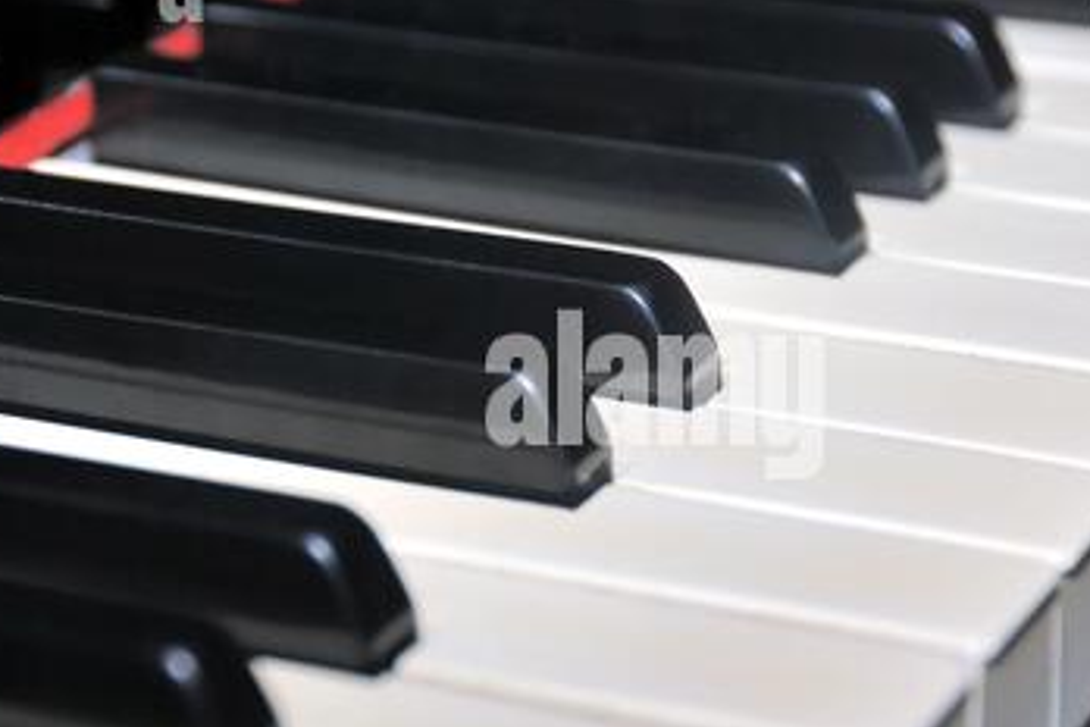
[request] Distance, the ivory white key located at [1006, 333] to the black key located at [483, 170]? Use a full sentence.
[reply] The real-world distance between the ivory white key located at [1006, 333] and the black key located at [483, 170] is approximately 2.7 in.
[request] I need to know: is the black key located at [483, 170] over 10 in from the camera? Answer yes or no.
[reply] Yes.
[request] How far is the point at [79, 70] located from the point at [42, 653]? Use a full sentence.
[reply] The vector from the point at [79, 70] to the point at [42, 653] has a length of 6.5 in.
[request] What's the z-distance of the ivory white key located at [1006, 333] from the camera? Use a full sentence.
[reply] The distance from the camera to the ivory white key located at [1006, 333] is 19.3 in.
